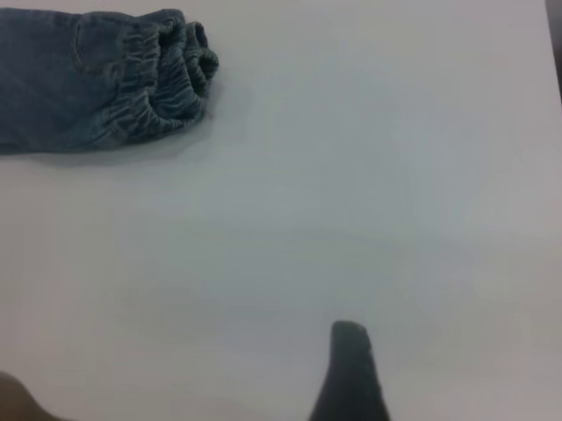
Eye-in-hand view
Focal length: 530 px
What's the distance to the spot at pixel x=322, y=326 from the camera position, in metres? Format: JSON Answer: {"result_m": 0.420}
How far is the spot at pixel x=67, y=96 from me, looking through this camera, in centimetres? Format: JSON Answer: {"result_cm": 51.2}
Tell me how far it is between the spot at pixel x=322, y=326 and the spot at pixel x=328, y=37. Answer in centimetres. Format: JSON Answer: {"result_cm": 34.7}
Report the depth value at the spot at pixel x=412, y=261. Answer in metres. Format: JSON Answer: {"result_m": 0.448}
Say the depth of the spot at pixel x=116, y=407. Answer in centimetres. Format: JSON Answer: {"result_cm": 39.3}
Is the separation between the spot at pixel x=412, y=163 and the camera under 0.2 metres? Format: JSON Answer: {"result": false}
